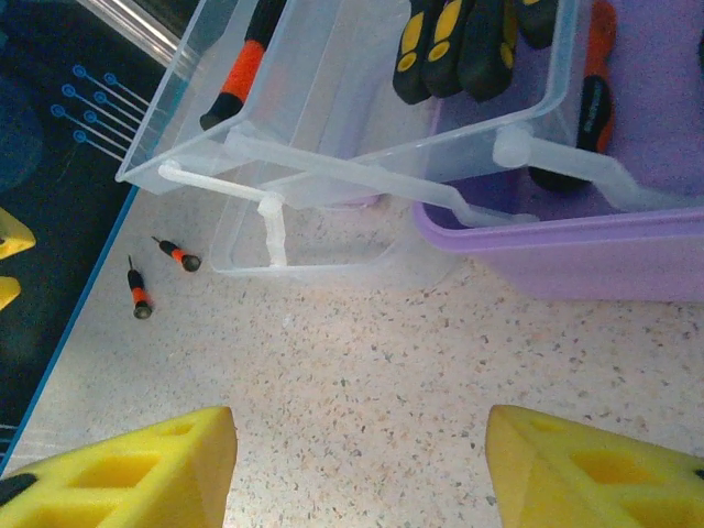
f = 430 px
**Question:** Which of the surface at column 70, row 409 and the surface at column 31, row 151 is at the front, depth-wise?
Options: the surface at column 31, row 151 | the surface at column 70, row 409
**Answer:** the surface at column 70, row 409

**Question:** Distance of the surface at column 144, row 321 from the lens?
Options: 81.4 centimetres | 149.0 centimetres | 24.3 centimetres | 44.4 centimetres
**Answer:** 44.4 centimetres

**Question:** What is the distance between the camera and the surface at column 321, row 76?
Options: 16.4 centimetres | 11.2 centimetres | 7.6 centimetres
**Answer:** 16.4 centimetres

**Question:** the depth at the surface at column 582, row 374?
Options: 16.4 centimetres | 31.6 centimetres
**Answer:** 16.4 centimetres

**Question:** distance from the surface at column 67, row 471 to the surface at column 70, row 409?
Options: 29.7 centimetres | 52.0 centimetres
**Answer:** 52.0 centimetres

